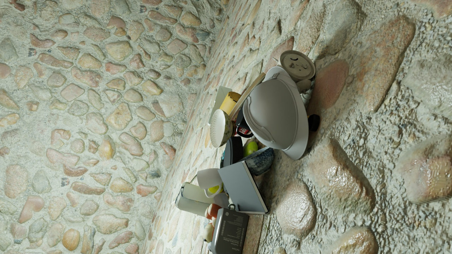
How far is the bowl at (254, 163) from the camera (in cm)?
91.7
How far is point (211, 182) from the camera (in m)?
1.16
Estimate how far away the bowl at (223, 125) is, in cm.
120.3
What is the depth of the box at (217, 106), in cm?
146.4
